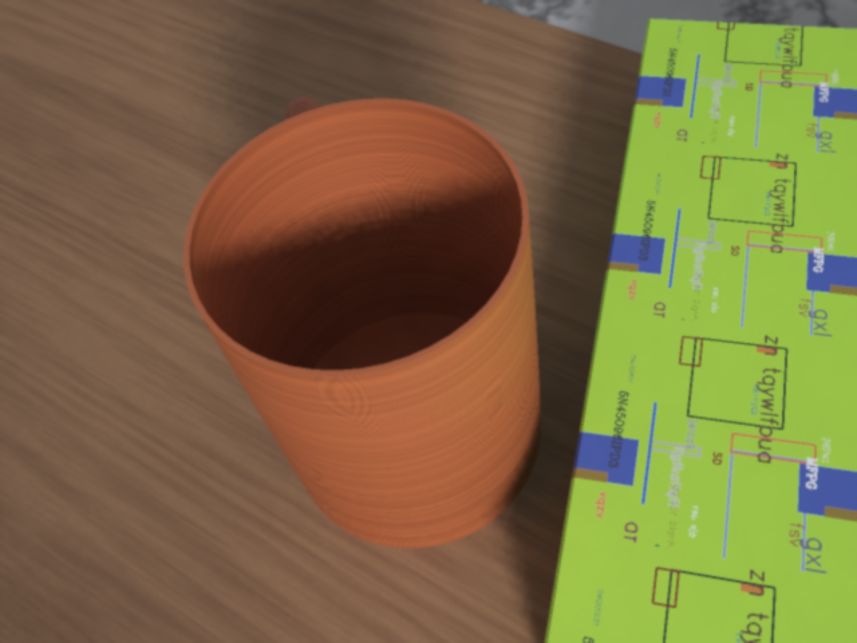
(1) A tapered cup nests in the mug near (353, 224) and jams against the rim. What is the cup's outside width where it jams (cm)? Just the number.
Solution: 7
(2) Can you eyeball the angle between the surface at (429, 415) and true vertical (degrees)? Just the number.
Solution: 0
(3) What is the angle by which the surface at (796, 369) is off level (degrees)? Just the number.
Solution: 0
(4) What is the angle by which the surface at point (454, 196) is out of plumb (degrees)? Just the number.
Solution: 0
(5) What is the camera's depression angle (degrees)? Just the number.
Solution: 56
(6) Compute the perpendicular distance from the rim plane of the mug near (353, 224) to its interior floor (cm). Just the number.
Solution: 9
